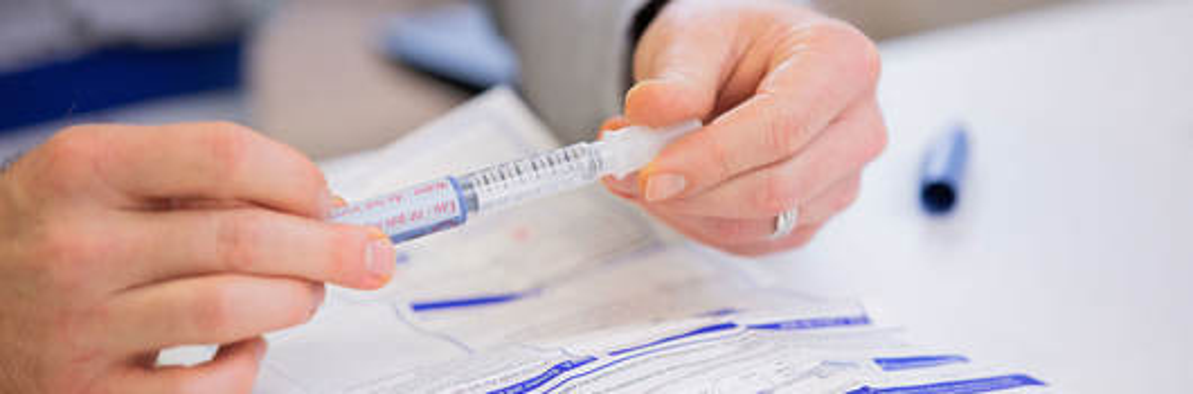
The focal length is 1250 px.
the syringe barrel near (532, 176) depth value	38.9 cm
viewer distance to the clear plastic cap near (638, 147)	40.0 cm
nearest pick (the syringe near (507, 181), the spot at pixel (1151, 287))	The syringe near (507, 181)
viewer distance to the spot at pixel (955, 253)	48.2 cm
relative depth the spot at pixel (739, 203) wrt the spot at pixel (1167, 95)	-18.2 cm
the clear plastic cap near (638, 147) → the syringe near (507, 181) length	4.5 cm
